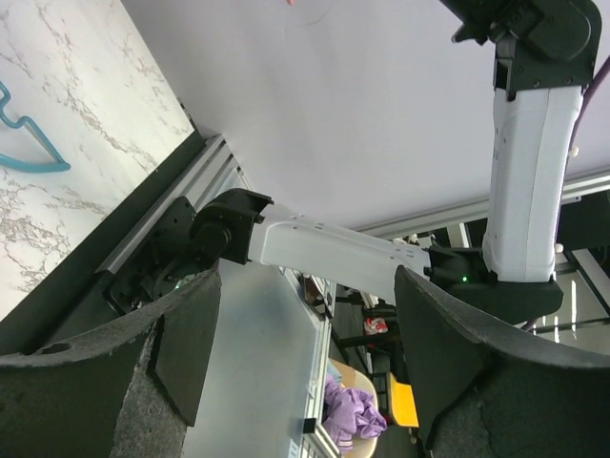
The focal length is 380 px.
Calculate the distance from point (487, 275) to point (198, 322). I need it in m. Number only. 0.35
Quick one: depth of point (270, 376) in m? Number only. 0.66
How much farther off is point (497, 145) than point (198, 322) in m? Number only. 0.22
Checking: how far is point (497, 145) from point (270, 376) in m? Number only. 0.52
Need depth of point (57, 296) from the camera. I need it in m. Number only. 0.34
